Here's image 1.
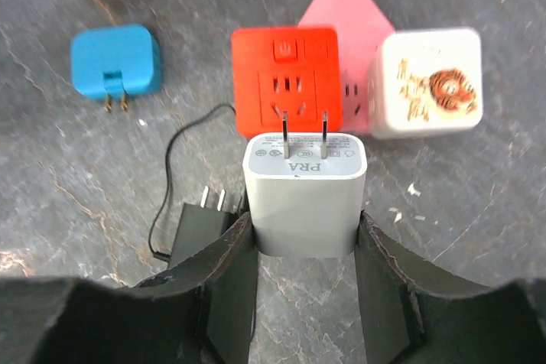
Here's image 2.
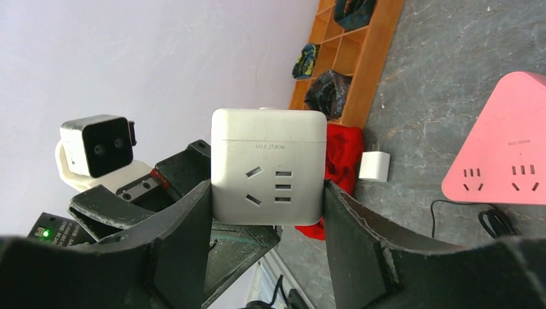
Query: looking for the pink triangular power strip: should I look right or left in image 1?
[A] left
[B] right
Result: [B] right
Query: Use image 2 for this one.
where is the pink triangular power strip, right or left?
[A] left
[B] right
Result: [B] right
